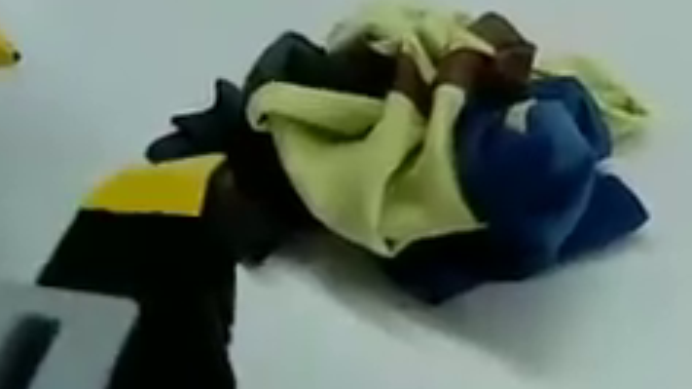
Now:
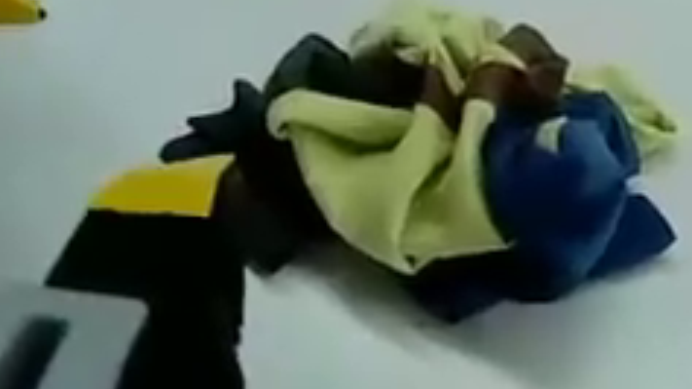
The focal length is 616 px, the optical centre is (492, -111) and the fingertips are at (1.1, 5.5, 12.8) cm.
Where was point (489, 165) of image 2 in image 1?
[461, 148]
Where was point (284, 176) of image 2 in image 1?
[267, 168]
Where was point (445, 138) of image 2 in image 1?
[417, 124]
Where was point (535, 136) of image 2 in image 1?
[504, 118]
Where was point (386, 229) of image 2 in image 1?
[364, 213]
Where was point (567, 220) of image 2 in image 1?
[538, 198]
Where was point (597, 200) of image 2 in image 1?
[566, 177]
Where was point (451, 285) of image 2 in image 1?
[430, 267]
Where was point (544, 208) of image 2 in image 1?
[515, 188]
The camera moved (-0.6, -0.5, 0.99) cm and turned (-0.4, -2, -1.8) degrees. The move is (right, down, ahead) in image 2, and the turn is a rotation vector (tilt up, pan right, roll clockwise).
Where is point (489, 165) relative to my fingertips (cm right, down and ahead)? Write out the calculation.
Match in image 1: (461, 148)
Lens distortion: too large to triangulate
Estimated depth ≈ 21.3 cm
Right of the camera ≈ -0.1 cm
Down from the camera ≈ 10.2 cm
Offset = (right, down, depth) - fingertips = (-0.1, 10.2, 21.3) - (1.1, 5.5, 12.8) = (-1.2, 4.7, 8.5) cm
Is that point where the fingertips would close? no
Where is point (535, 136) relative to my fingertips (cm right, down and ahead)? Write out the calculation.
Match in image 1: (504, 118)
Lens distortion: too large to triangulate
Estimated depth ≈ 22.1 cm
Right of the camera ≈ 1.6 cm
Down from the camera ≈ 9.4 cm
Offset = (right, down, depth) - fingertips = (1.6, 9.4, 22.1) - (1.1, 5.5, 12.8) = (0.5, 3.9, 9.3) cm
Is that point where the fingertips would close? no
